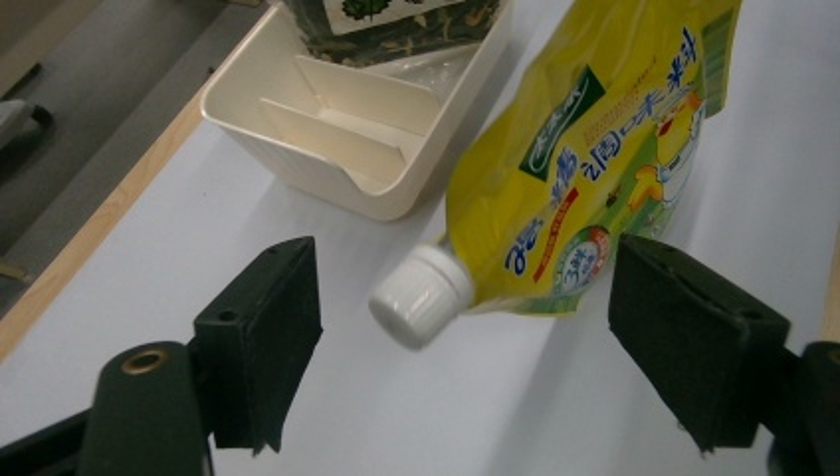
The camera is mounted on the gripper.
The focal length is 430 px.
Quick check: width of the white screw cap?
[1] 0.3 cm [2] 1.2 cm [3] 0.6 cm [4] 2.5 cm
4
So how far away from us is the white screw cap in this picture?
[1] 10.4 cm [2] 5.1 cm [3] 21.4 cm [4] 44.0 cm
1
